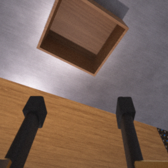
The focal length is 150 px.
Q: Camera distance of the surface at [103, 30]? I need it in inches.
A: About 12.9 inches.
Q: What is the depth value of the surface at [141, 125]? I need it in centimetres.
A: About 194.8 centimetres.
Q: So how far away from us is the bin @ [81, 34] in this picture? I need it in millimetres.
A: About 334 millimetres.
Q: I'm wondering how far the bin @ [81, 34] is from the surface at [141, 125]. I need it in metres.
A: About 1.906 metres.
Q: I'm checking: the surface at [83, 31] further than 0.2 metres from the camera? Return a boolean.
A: True
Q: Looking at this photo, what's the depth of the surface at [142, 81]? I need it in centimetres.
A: About 40.9 centimetres.
